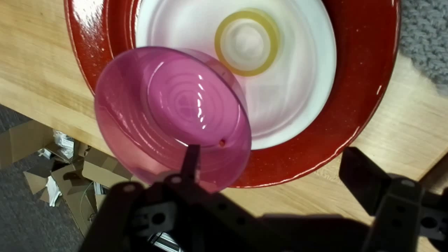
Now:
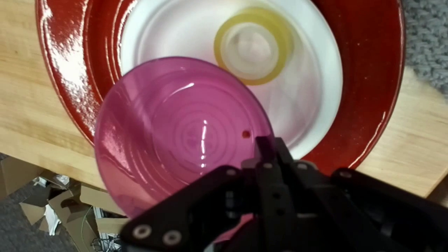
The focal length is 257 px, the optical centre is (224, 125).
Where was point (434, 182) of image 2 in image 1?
[422, 172]
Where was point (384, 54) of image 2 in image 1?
[384, 40]
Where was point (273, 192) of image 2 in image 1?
on the gripper
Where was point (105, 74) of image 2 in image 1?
[123, 40]
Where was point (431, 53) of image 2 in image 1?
[428, 43]
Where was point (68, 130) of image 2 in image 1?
[82, 94]
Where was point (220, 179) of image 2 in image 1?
on the gripper
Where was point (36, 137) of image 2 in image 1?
[52, 98]
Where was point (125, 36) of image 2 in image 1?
[146, 4]
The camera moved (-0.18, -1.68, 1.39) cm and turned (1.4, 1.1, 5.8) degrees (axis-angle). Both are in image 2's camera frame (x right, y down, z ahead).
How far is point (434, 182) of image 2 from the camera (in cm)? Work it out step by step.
Match in image 1: (422, 172)
Lens distortion: small
Without the rotation = (422, 172) rotated by (-1.4, -1.1, -5.8) degrees = (419, 158)
Parallax in y = 158 − 182 = -24 px
Pixels from centre = 158 − 125 = 33 px
Depth = (focal length × move down − pixels from centre × move ahead) / parallax = (257 × (-1.68) − 33 × 1.39) / (-24) = (-431.76 − 45.87) / (-24) = -477.63 / (-24) = 19.9 cm
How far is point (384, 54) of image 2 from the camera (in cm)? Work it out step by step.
Match in image 1: (384, 40)
Lens distortion: small
Without the rotation = (384, 40) rotated by (-1.4, -1.1, -5.8) degrees = (367, 33)
Parallax in y = 33 − 54 = -21 px
Pixels from centre = 33 − 125 = -92 px
Depth = (focal length × move down − pixels from centre × move ahead) / parallax = (257 × (-1.68) − (-92) × 1.39) / (-21) = (-431.76 − (-127.88)) / (-21) = -303.88 / (-21) = 14.5 cm
